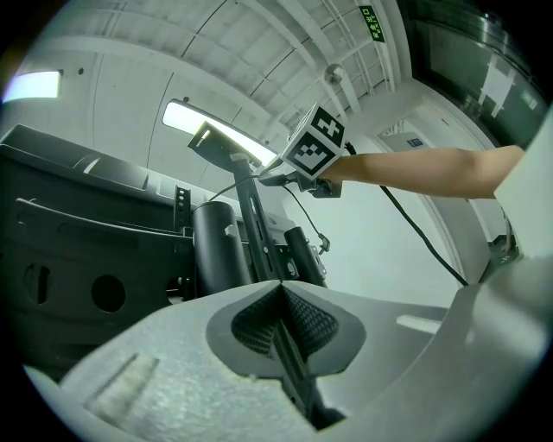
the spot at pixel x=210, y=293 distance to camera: 9.7 centimeters
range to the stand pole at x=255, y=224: 24.5 centimeters
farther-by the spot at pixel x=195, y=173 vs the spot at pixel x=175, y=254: 135.7 centimeters
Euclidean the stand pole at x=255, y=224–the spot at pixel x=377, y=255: 130.8 centimeters
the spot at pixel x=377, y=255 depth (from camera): 104.0 centimeters
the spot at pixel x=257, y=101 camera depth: 103.0 centimeters
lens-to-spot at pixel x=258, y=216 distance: 27.4 centimeters
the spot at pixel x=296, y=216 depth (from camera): 171.5 centimeters
